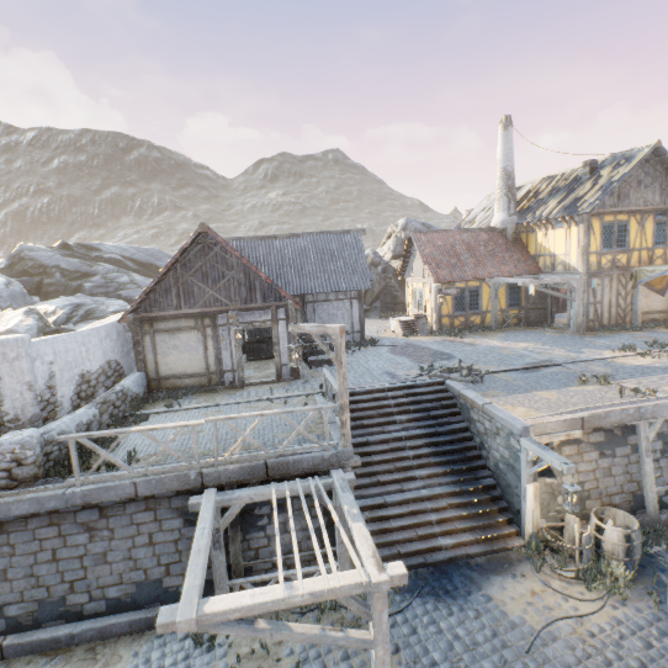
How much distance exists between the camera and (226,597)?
5911mm

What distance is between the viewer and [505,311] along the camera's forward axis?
22957mm

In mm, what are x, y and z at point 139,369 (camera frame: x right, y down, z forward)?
(-7050, 1255, 14090)

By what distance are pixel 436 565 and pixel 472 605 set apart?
1.29 m

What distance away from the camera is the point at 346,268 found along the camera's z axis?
2034 centimetres

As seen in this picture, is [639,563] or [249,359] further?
[249,359]

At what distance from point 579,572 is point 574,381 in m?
5.92

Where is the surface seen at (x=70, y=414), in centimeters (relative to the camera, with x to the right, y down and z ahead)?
(-699, 213, 1029)

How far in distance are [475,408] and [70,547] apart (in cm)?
1112

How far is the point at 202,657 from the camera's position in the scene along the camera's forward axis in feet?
26.9

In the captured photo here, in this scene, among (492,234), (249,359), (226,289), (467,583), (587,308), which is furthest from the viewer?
(492,234)

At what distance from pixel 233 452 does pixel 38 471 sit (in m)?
4.22

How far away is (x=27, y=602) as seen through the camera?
848cm

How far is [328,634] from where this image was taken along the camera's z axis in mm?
6198

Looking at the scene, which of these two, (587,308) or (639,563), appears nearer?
(639,563)

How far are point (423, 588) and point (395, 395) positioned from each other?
5638 millimetres

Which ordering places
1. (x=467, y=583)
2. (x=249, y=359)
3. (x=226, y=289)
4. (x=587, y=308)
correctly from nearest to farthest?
(x=467, y=583) < (x=226, y=289) < (x=249, y=359) < (x=587, y=308)

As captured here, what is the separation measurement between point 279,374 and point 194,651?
27.8ft

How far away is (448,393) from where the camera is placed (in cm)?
1396

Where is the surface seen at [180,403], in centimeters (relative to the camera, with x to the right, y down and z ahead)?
(-529, 237, 1347)

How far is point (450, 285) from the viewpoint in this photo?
22.0 metres

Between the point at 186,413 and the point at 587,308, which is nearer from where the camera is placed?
the point at 186,413

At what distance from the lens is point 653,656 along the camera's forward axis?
7.94m
